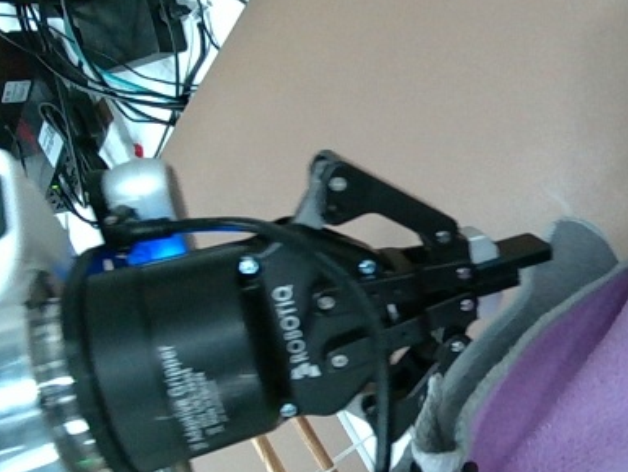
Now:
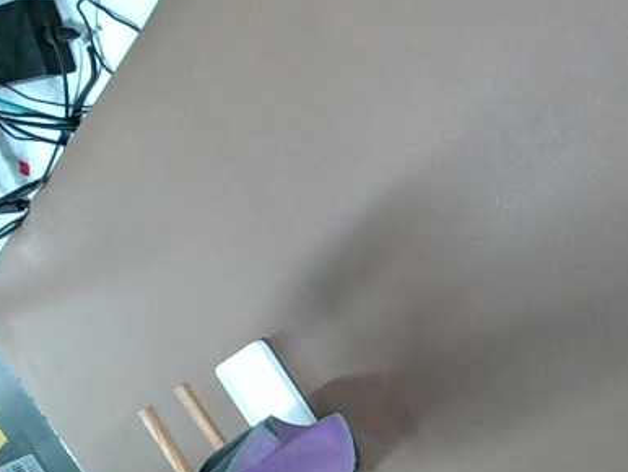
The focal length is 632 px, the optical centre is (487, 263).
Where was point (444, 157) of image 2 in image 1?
[561, 120]
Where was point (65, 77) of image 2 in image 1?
[177, 56]
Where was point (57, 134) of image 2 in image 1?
[168, 113]
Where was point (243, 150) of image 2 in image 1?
[343, 122]
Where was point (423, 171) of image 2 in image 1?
[536, 138]
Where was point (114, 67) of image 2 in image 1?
[222, 42]
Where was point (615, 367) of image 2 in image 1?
out of view
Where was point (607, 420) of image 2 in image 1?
out of view
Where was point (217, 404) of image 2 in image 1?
hidden
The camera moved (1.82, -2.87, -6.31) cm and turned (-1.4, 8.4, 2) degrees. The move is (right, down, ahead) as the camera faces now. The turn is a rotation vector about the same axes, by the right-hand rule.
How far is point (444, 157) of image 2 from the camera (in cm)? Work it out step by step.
Same point in image 1: (561, 120)
Lens distortion: small
Without the rotation = (561, 120) rotated by (1.4, -8.4, -2) degrees = (463, 104)
Parallax in y = 104 − 157 = -53 px
Pixels from centre = 104 − 263 = -159 px
Depth = (focal length × move down − pixels from centre × move ahead) ÷ parallax = (632 × (-2.87) − (-159) × (-6.31)) ÷ (-53) = (-1813.84 − 1003.29) ÷ (-53) = -2817.13 ÷ (-53) = 53.2 cm
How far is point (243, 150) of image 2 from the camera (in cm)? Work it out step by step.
Same point in image 1: (343, 122)
Lens distortion: small
Without the rotation = (343, 122) rotated by (1.4, -8.4, -2) degrees = (235, 106)
Parallax in y = 106 − 150 = -44 px
Pixels from centre = 106 − 263 = -157 px
Depth = (focal length × move down − pixels from centre × move ahead) ÷ parallax = (632 × (-2.87) − (-157) × (-6.31)) ÷ (-44) = (-1813.84 − 990.67) ÷ (-44) = -2804.51 ÷ (-44) = 63.7 cm
